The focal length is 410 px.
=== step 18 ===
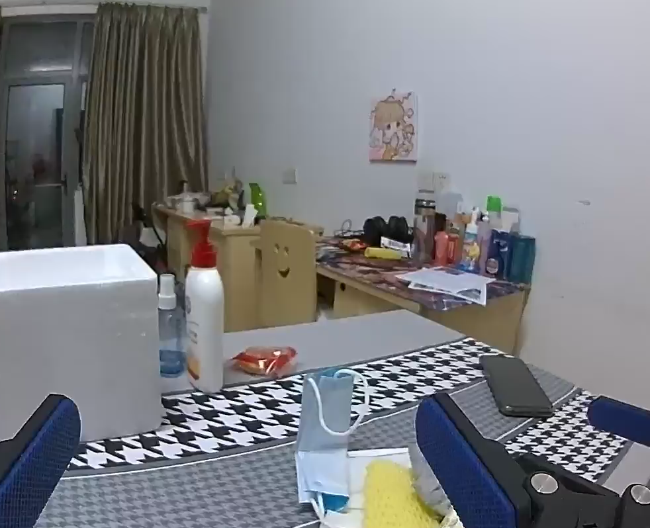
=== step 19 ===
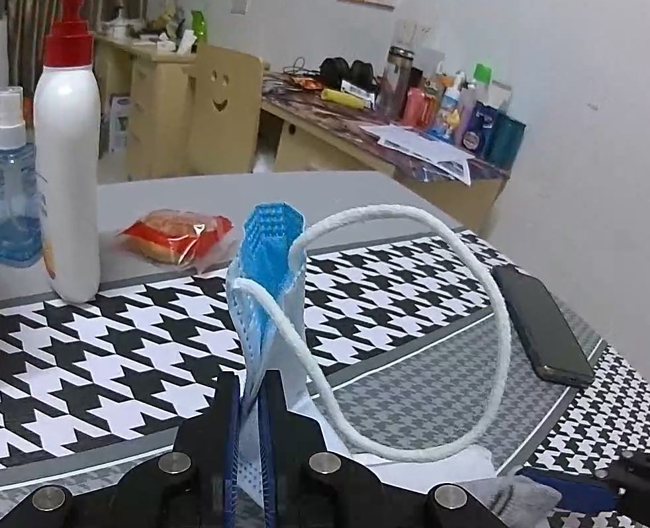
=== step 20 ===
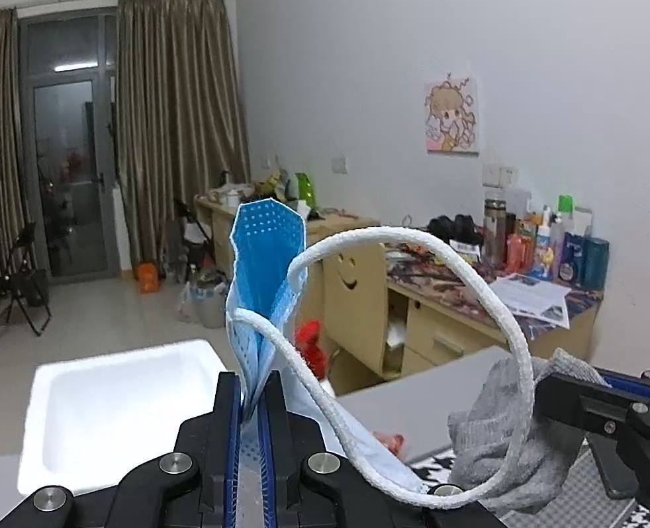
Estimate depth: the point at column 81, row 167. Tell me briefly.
It's about 3.19 m away.
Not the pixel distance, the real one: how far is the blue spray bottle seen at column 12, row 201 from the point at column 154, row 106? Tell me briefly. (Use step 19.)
Estimated: 1.53 m.
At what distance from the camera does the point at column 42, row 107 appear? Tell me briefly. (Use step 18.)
It's 2.96 m away.
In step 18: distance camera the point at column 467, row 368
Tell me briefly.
Around 0.58 m.
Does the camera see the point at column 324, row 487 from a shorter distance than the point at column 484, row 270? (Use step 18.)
Yes.
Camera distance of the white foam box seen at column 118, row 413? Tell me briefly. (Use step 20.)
Roughly 0.34 m.
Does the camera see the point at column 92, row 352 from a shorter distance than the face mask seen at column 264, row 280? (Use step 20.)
No.
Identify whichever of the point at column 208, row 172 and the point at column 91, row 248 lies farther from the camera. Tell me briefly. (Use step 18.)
The farther one is the point at column 208, row 172.
